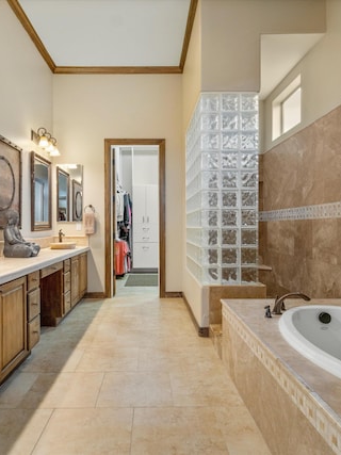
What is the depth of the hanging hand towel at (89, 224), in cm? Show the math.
Endpoints: (89, 211), (89, 235)
Actual size ≈ 33.7 cm
Apparent size = 235 − 211 = 24 px
Focal length ≈ 290 px
Depth = focal length × actual size / apparent size = 290 × 33.7 / 24 = 407.2 cm
